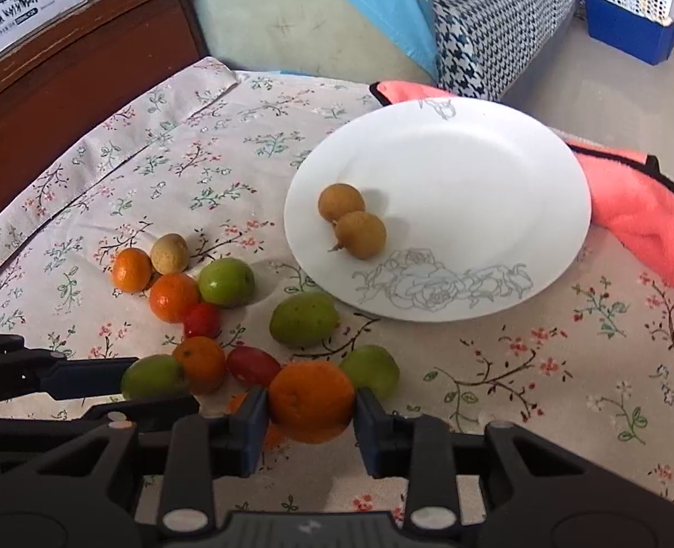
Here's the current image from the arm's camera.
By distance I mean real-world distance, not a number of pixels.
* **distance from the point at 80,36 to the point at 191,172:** 8.7 inches
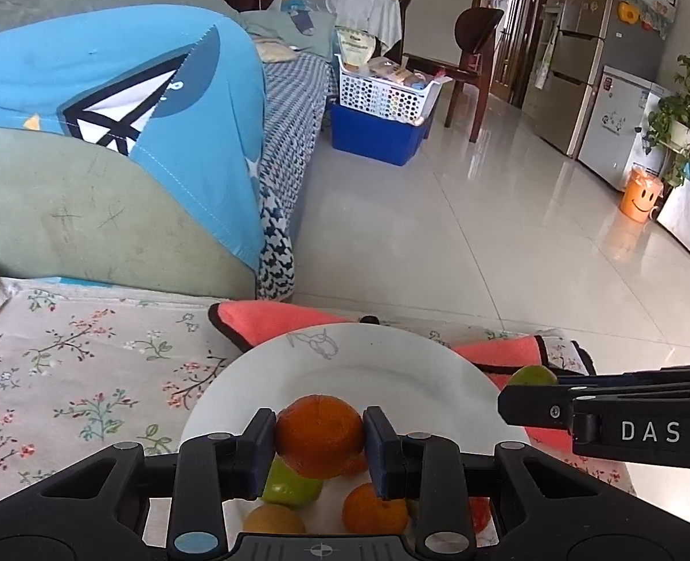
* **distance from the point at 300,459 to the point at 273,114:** 28.5 inches
